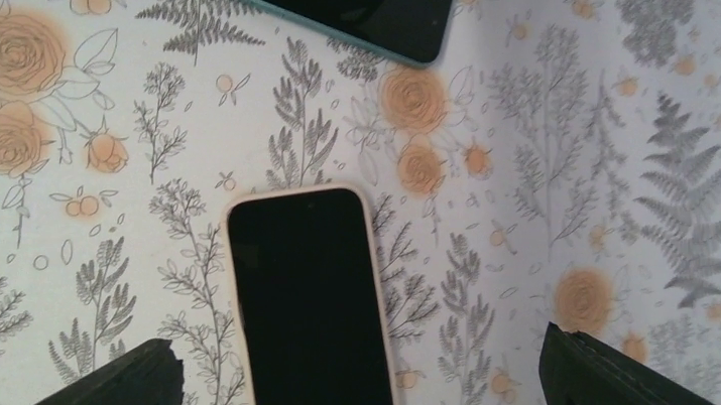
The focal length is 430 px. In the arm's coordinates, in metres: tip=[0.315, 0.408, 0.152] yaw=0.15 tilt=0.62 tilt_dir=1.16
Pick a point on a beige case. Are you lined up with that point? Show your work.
Beige case: pixel (251, 197)
Where the gripper would land, going straight down: (284, 292)
Offset right in the picture ≈ -0.016 m
Offset up in the picture ≈ 0.047 m
Picture right, in the arm's axes = (cos(yaw), sin(yaw)) = (cos(0.15), sin(0.15)) = (0.989, 0.149)
Picture up, in the arm's axes = (-sin(yaw), cos(yaw)) = (-0.149, 0.989)
Move = offset right * picture right + offset up * picture up = -0.016 * (0.989, 0.149) + 0.047 * (-0.149, 0.989) = (-0.023, 0.044) m
New position = tip + move = (0.315, 0.408) + (-0.023, 0.044) = (0.292, 0.452) m
Length of the move = sqrt((-0.023)^2 + 0.044^2) = 0.050 m
Lined up (within 0.02 m)? 0.050 >= 0.02, so no
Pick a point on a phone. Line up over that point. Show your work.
Phone: pixel (308, 303)
Where the gripper would land, going straight down: (284, 292)
Offset right in the picture ≈ 0.011 m
Offset up in the picture ≈ -0.006 m
Picture right, in the arm's axes = (cos(yaw), sin(yaw)) = (cos(0.15), sin(0.15)) = (0.989, 0.149)
Picture up, in the arm's axes = (-sin(yaw), cos(yaw)) = (-0.149, 0.989)
Move = offset right * picture right + offset up * picture up = 0.011 * (0.989, 0.149) + (-0.006) * (-0.149, 0.989) = (0.012, -0.004) m
New position = tip + move = (0.315, 0.408) + (0.012, -0.004) = (0.327, 0.404) m
Length of the move = sqrt(0.012^2 + (-0.004)^2) = 0.013 m
Lined up already (within 0.02 m)? 0.013 < 0.02, so yes
